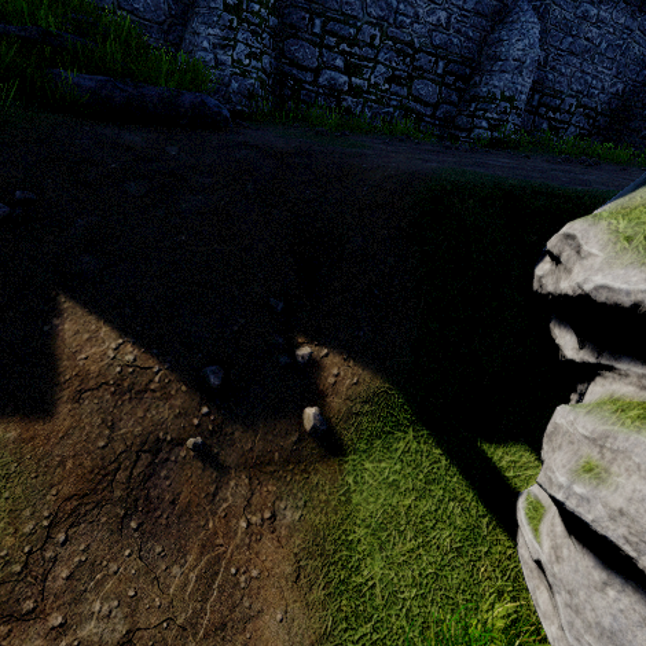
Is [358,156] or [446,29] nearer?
[358,156]

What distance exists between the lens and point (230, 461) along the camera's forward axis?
200 inches

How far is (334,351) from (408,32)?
14060mm

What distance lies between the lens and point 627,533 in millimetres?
2842

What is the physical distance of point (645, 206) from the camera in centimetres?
352

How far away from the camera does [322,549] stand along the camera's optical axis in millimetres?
4876

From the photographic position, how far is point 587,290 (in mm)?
3257

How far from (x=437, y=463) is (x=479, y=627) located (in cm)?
162

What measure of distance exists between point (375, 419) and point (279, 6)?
13.5 meters

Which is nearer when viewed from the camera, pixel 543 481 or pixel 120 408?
pixel 543 481

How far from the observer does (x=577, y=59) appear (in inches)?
679

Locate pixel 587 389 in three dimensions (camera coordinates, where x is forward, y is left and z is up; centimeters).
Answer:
(414, -249, -61)

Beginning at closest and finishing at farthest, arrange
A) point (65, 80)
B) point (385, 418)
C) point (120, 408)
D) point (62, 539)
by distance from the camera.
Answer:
point (62, 539) → point (120, 408) → point (385, 418) → point (65, 80)

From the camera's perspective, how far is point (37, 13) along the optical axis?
25.3 ft

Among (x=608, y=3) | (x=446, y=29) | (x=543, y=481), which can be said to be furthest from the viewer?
(x=608, y=3)

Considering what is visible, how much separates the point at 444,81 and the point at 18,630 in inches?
718

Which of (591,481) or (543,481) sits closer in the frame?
(591,481)

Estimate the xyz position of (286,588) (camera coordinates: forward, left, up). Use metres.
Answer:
(4.52, 0.34, -2.53)

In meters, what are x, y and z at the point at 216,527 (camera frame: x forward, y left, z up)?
(4.64, 1.05, -2.00)

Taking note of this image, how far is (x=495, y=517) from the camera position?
5.25 metres

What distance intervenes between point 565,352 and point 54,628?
4.97 metres

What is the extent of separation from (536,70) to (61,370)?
19.9 meters

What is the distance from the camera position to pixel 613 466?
301 cm
